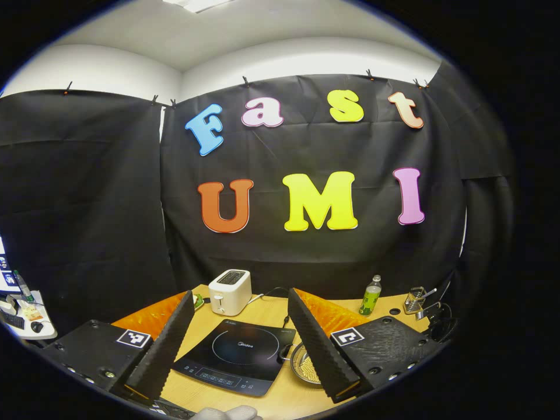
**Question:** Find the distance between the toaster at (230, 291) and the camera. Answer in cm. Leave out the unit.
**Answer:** 59.2

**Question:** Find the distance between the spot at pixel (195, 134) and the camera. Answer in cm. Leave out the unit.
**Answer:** 92.9

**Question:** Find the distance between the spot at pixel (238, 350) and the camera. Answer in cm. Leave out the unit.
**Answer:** 37.0

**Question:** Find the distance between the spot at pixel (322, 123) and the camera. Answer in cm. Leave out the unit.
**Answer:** 81.1

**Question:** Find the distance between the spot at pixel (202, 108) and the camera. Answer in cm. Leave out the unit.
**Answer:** 92.1

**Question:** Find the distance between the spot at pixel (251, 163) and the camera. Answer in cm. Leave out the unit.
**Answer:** 87.9

